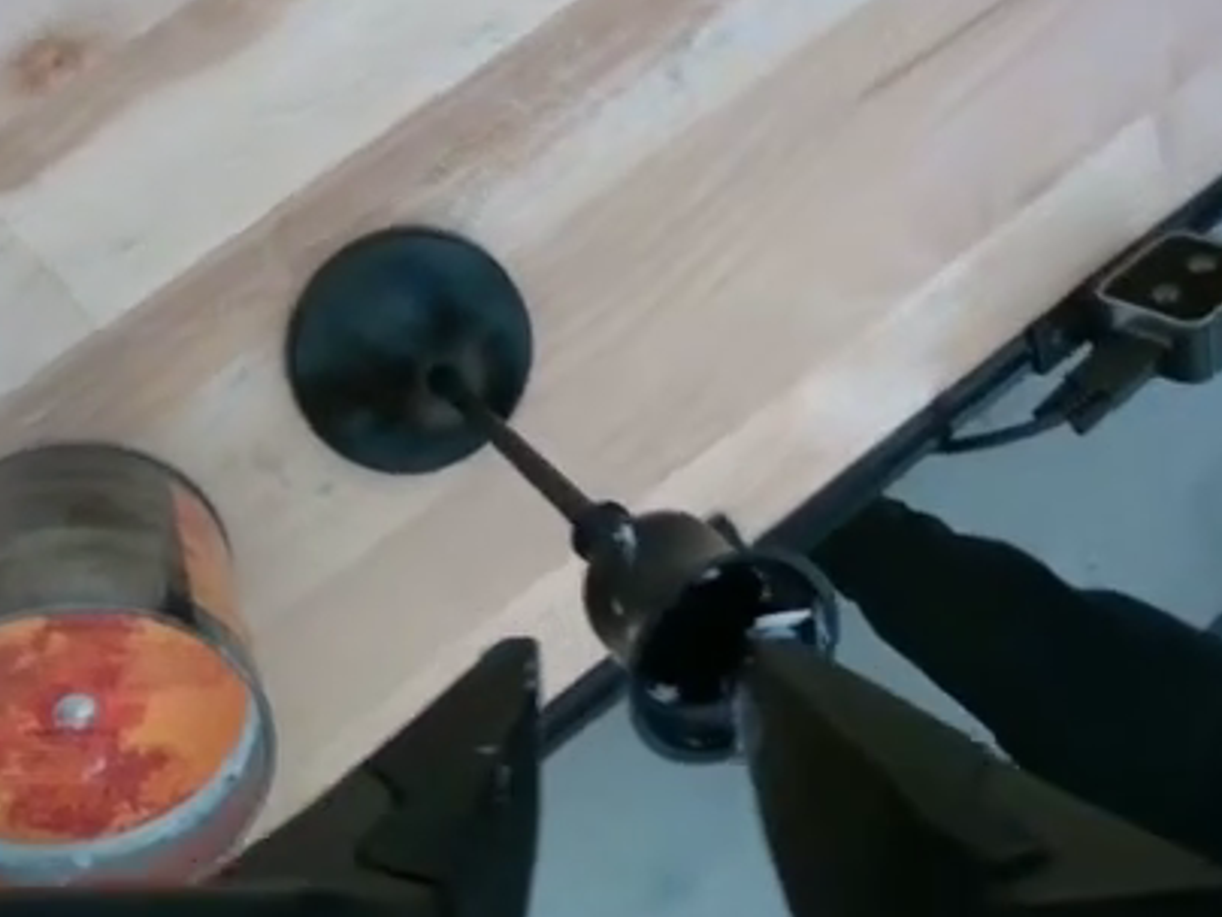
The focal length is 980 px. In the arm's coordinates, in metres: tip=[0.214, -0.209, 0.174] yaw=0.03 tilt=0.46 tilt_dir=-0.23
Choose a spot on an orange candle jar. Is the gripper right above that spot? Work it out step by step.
Orange candle jar: at (65, 712)
Where the gripper would land: (285, 292)
Error right in the image ≈ -0.069 m
Error up in the image ≈ -0.064 m
Image right, in the arm's axes = (cos(yaw), sin(yaw)) = (cos(0.03), sin(0.03)) = (1.000, 0.030)
Image up, in the arm's axes = (-sin(yaw), cos(yaw)) = (-0.030, 1.000)
Move = error right × image right + error up × image up = -0.069 × (1.000, 0.030) + (-0.064) × (-0.030, 1.000) = (-0.067, -0.066) m
New position = tip + move = (0.214, -0.209) + (-0.067, -0.066) = (0.147, -0.275) m
Distance to move = √((-0.067)² + (-0.066)²) = 0.094 m
Lined up (within 0.02 m)? 0.094 ≥ 0.02, so no
